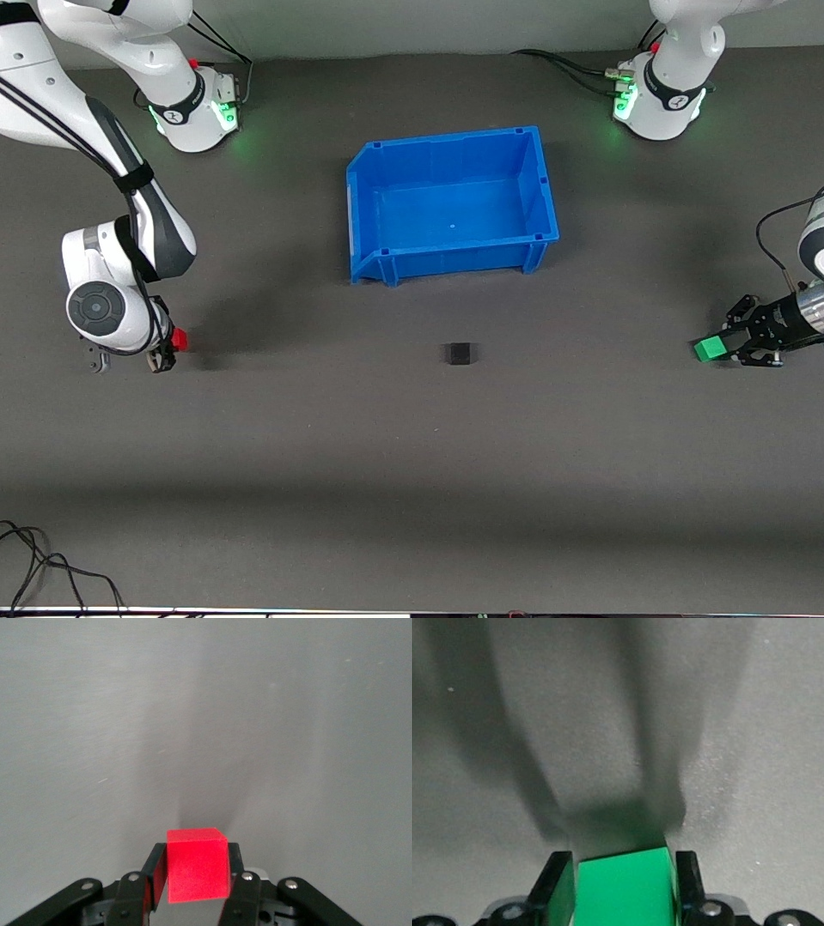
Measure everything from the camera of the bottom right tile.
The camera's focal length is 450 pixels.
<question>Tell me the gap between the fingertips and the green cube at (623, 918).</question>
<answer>2.5 cm.</answer>
